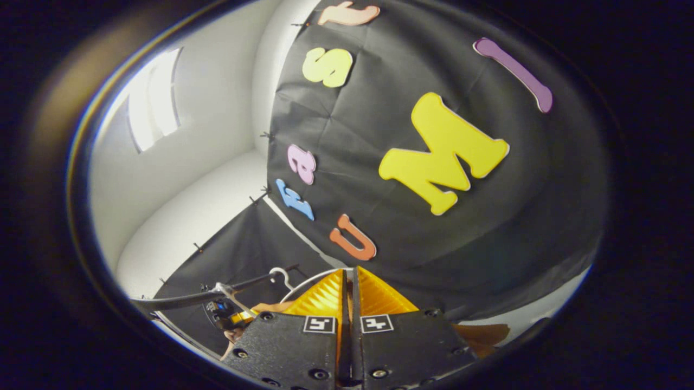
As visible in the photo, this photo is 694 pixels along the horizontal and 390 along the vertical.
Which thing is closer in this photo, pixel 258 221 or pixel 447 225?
pixel 447 225

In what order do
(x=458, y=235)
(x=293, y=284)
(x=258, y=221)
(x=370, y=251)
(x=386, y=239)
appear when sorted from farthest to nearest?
(x=258, y=221)
(x=293, y=284)
(x=370, y=251)
(x=386, y=239)
(x=458, y=235)

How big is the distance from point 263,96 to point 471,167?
180.4 cm

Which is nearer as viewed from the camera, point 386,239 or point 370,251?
point 386,239

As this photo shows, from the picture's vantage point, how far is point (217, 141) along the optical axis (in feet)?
5.061

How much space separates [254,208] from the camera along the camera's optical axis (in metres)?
1.166

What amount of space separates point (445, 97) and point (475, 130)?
124 mm

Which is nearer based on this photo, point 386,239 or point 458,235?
point 458,235

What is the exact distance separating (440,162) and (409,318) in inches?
18.83

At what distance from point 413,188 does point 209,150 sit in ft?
7.333

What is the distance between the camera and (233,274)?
90.8cm

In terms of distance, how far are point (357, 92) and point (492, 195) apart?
55.5 centimetres

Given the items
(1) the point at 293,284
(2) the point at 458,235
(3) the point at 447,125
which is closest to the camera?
(3) the point at 447,125

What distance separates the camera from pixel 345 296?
9.8 cm

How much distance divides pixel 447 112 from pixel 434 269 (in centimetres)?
70.7

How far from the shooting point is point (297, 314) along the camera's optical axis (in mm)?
77

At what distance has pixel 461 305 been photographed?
2.364 feet

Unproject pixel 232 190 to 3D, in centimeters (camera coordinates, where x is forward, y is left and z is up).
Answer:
(170.7, 133.8, 11.1)

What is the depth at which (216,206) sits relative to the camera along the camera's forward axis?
158.8cm

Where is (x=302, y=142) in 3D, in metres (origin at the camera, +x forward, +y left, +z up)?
(0.752, 0.208, 0.301)

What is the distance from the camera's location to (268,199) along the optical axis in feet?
4.185

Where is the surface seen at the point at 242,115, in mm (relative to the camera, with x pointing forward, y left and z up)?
(1551, 1239, 1128)

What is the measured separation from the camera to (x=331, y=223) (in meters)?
0.917
